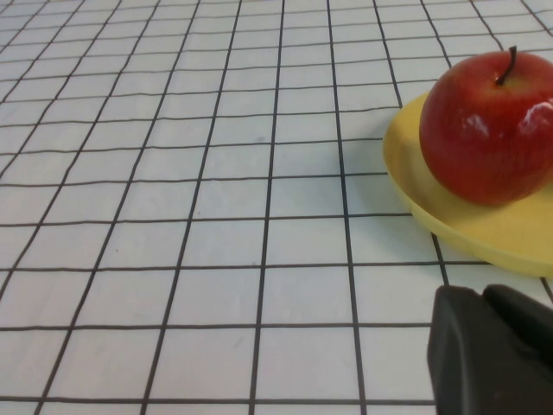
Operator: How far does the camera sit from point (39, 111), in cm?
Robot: 45.0 cm
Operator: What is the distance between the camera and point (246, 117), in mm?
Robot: 411 mm
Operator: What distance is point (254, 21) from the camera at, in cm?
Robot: 54.9 cm
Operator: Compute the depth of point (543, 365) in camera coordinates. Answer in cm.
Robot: 7.8 cm
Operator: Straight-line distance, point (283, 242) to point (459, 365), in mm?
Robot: 229 mm
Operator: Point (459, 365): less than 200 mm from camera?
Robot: Yes
